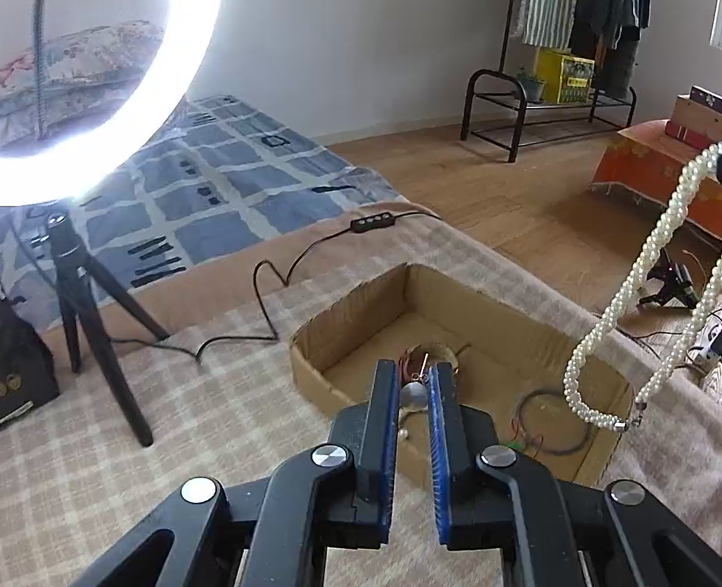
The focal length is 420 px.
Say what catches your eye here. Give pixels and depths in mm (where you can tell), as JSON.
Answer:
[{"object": "white pearl necklace", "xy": [642, 287]}, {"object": "open cardboard box", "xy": [355, 308], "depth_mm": 398}, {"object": "tripod", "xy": [67, 248], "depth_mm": 269}]

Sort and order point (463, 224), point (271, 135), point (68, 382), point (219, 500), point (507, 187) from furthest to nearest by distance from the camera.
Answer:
point (507, 187) → point (463, 224) → point (271, 135) → point (68, 382) → point (219, 500)

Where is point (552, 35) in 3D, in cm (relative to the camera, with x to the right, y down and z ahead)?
(89.5, -123.9, 159.6)

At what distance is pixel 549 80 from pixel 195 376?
2.108m

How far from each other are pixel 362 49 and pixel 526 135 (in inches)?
39.30

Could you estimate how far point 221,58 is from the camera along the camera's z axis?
50.61 inches

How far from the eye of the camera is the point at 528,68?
6.036 ft

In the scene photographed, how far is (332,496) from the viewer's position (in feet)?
0.242

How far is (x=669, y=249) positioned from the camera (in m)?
1.212

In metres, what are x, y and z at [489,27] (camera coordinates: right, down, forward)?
(0.649, -1.410, 1.839)

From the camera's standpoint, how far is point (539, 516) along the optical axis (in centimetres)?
6.0

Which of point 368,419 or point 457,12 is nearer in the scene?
point 368,419

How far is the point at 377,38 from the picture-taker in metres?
1.577

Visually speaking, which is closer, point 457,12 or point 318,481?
point 318,481

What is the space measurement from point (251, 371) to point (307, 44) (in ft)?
4.838

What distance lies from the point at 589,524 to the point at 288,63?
66.88 inches

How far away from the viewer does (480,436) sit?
9.0cm

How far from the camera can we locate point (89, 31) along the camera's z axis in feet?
2.274
